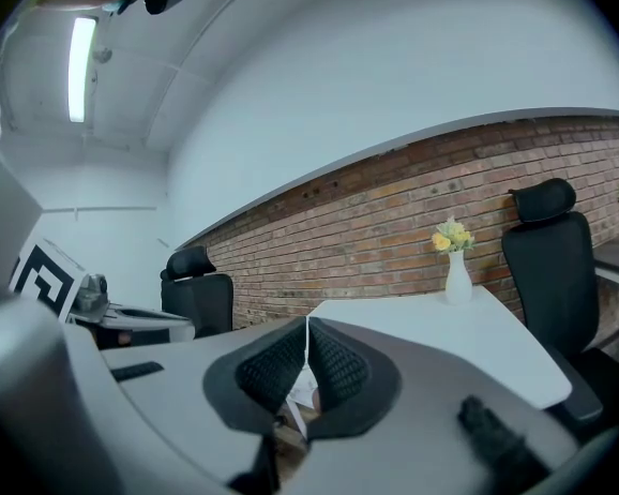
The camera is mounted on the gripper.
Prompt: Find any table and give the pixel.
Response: x=443, y=324

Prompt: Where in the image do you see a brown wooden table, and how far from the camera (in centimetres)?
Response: I don't see the brown wooden table anywhere in the frame.

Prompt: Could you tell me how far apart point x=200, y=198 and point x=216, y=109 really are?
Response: Straight-line distance, point x=200, y=198 to point x=216, y=109: 93 cm.

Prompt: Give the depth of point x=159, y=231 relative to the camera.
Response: Point x=159, y=231 lies at roughly 197 cm from the camera.

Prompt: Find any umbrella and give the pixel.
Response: The camera can't see the umbrella from here.

